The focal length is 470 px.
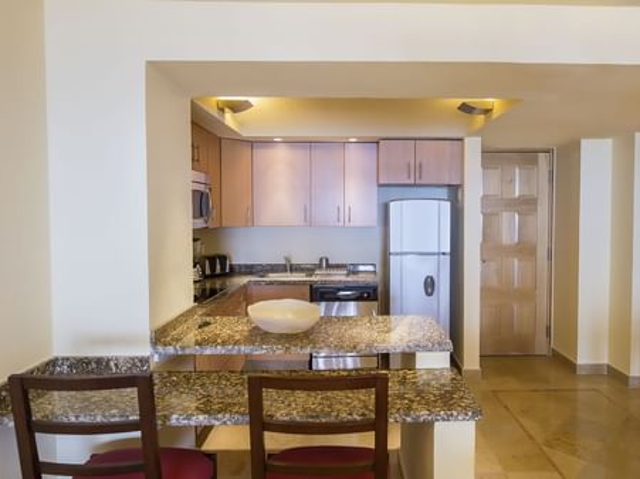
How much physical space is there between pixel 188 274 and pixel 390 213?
214cm

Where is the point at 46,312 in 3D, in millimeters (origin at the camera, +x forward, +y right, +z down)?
(2079, -1163, 312)

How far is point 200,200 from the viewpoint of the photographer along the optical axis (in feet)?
11.6

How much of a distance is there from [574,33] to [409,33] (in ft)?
2.35

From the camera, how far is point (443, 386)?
1.86 m

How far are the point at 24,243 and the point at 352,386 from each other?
1.43 meters

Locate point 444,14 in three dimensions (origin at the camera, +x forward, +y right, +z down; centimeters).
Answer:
(200, 54, -97)

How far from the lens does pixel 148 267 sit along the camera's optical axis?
212cm

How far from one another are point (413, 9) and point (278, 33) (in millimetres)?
591

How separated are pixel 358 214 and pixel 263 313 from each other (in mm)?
2397

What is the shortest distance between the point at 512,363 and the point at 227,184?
328cm

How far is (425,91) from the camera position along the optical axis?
8.04 ft

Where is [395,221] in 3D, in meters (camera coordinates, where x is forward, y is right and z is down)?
(4.26, 0.69, -0.16)

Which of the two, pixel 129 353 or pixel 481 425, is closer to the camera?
pixel 129 353

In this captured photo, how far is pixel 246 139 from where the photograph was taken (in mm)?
4349

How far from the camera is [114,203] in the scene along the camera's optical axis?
2.10m

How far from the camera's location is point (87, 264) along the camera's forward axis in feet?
6.93

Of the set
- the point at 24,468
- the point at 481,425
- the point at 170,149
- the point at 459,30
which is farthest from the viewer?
the point at 481,425

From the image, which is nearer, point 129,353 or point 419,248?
point 129,353

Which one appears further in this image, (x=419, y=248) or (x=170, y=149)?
(x=419, y=248)

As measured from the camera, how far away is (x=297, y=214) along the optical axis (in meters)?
4.48

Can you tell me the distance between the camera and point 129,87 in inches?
81.8

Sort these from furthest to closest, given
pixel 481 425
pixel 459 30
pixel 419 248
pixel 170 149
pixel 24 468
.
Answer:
pixel 419 248 → pixel 481 425 → pixel 170 149 → pixel 459 30 → pixel 24 468
